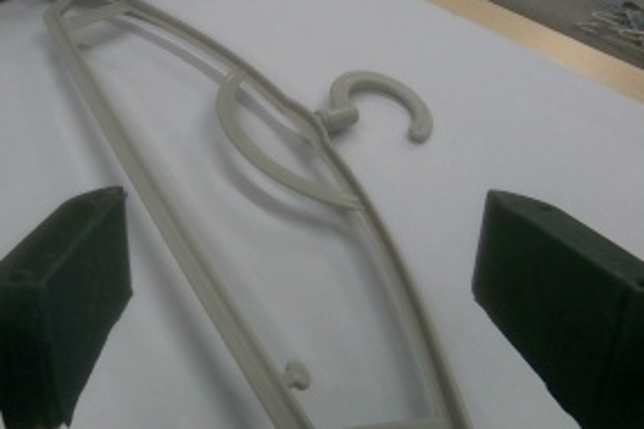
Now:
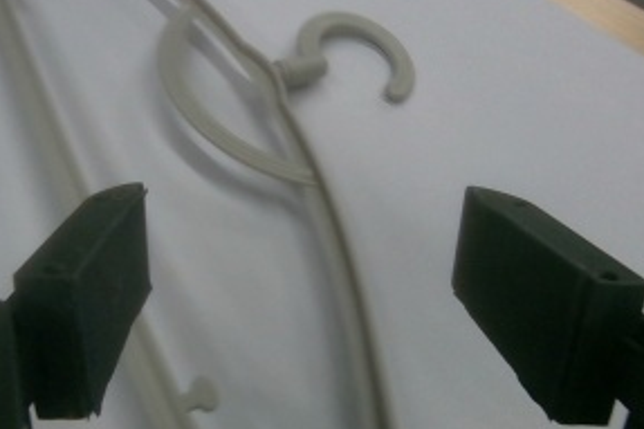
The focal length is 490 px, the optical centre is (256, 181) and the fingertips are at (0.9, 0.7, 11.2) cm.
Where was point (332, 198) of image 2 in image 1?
[378, 219]
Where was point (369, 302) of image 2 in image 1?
[421, 306]
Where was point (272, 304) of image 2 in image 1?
[338, 311]
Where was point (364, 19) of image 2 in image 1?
[383, 75]
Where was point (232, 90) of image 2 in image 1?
[279, 140]
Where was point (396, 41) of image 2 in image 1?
[412, 92]
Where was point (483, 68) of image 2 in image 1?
[490, 112]
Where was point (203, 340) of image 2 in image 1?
[285, 338]
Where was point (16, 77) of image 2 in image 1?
[96, 134]
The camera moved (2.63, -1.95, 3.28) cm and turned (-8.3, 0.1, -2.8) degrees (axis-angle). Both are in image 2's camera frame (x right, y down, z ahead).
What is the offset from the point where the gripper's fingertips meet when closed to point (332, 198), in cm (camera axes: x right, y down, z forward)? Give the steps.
Match in image 1: (378, 219)
Lens distortion: small
With the camera's turn undone = (378, 219) rotated by (8.3, -0.1, 2.8) degrees = (377, 154)
Shift in x = 377 - 332 = 45 px
Pixels from centre = 377 - 256 = 121 px
Depth = (focal length * move right - pixels from centre * move ahead) / shift = (490 * 2.63 - 121 * 3.28) / 45 = (1288.7 - 396.88) / 45 = 891.82 / 45 = 19.8 cm
Right of the camera = (x - centre x) * depth / focal length = (332 - 256) * 19.8 / 490 = 3.1 cm
Down from the camera = (y - centre y) * depth / focal length = (198 - 181) * 19.8 / 490 = 0.7 cm
From the fingertips = (right, down, depth) - fingertips = (3.1, 0.7, 19.8) - (0.9, 0.7, 11.2) = (2.2, 0.0, 8.6) cm
Would closing now pinch that exact spot? no
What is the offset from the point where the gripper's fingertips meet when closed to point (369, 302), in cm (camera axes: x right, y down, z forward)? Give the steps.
Match in image 1: (421, 306)
Lens distortion: small
With the camera's turn undone = (421, 306) rotated by (8.3, -0.1, 2.8) degrees = (411, 240)
Shift in y = 240 - 302 = -62 px
Pixels from centre = 240 - 181 = 59 px
Depth = (focal length * move down - pixels from centre * move ahead) / shift = (490 * (-1.95) - 59 * 3.28) / (-62) = (-955.5 - 193.52) / (-62) = -1149.02 / (-62) = 18.5 cm
Right of the camera = (x - centre x) * depth / focal length = (369 - 256) * 18.5 / 490 = 4.3 cm
Down from the camera = (y - centre y) * depth / focal length = (302 - 181) * 18.5 / 490 = 4.6 cm
From the fingertips = (right, down, depth) - fingertips = (4.3, 4.6, 18.5) - (0.9, 0.7, 11.2) = (3.4, 3.9, 7.3) cm
Would closing now pinch that exact spot? no
